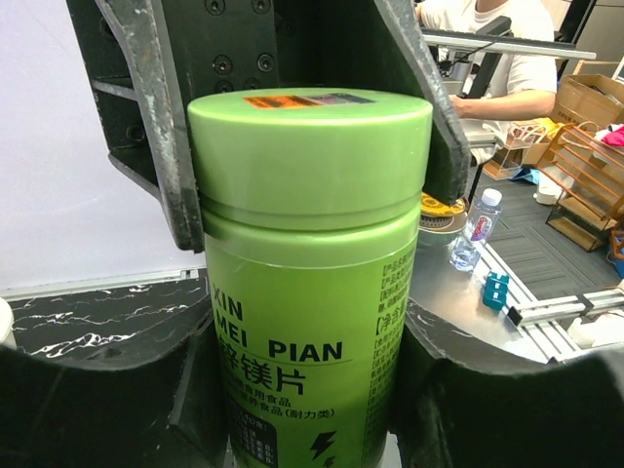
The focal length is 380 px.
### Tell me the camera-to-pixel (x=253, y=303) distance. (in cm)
8

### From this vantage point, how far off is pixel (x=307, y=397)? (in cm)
9

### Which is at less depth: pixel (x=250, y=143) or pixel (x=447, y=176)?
pixel (x=250, y=143)

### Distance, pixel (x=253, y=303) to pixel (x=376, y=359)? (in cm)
3

